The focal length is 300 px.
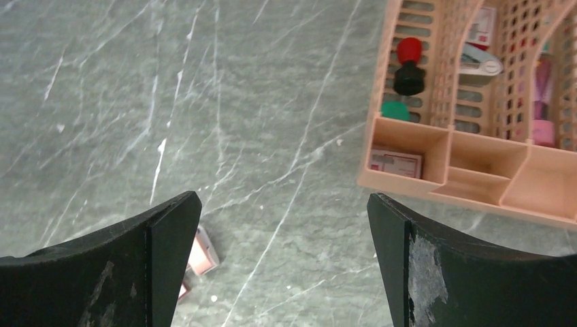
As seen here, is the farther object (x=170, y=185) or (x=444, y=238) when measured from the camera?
(x=170, y=185)

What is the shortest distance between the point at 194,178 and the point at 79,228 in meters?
0.18

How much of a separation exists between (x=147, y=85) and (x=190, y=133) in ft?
0.38

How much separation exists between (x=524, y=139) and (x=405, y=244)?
307 millimetres

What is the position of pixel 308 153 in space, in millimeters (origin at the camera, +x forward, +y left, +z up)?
(419, -21, 12)

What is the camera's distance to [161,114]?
0.46 m

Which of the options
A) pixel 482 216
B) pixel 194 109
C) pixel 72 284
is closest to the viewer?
pixel 72 284

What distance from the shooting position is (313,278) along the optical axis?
375 millimetres

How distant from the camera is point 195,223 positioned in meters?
0.15

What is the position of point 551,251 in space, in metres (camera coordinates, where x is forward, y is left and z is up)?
(0.359, -0.316, -0.110)

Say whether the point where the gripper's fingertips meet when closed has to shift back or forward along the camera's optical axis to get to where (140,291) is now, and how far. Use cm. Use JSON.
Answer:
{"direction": "back", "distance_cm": 5.6}

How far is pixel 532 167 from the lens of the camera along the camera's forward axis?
338mm

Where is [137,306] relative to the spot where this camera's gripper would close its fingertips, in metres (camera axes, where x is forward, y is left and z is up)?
(-0.058, 0.043, -0.026)

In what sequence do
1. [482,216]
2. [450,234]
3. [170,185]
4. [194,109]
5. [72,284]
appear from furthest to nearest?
[194,109], [170,185], [482,216], [450,234], [72,284]

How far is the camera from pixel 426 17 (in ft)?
1.49

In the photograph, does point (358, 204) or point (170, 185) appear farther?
point (170, 185)

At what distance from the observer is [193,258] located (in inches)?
14.27

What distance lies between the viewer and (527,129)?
0.31 metres

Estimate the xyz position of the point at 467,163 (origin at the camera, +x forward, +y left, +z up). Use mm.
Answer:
(371, -219, -2)

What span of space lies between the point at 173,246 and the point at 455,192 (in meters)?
0.35

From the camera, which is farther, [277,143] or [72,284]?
[277,143]

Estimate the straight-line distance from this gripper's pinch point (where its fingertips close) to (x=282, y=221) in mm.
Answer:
256

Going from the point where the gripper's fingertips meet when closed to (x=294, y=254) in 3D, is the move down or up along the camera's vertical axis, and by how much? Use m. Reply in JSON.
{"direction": "down", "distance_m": 0.102}

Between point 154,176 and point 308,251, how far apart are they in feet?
0.81

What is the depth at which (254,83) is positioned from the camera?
0.46m

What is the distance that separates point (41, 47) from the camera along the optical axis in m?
0.51

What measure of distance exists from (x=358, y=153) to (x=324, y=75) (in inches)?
5.18
